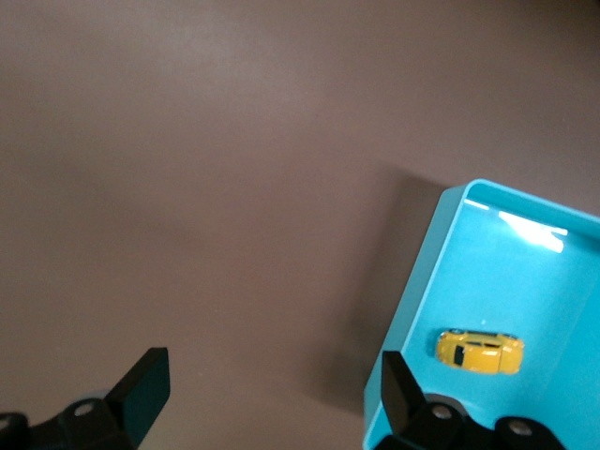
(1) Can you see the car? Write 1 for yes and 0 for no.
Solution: 1
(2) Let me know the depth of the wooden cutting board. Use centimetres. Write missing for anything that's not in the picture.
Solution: missing
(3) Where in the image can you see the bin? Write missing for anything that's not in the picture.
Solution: [422, 291]
